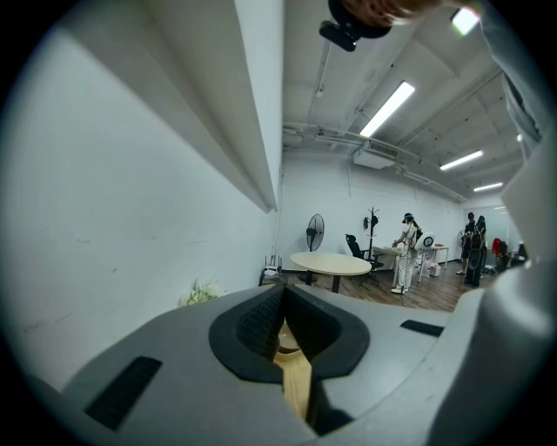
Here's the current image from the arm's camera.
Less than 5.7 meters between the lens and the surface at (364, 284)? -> yes
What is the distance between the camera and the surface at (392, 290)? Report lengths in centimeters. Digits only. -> 198.2
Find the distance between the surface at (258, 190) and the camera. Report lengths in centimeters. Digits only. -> 128.9
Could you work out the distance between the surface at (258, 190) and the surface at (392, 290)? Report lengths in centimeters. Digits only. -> 308.4
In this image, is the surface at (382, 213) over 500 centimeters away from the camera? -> no
